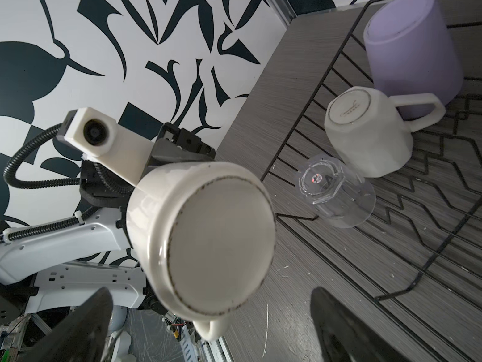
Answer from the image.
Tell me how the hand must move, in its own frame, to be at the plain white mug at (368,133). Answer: Right by 6.8 inches, up by 1.0 inches and forward by 6.7 inches
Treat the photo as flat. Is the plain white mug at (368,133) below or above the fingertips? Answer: Above
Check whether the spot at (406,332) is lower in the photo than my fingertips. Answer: Yep
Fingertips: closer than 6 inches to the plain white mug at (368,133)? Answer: Nope
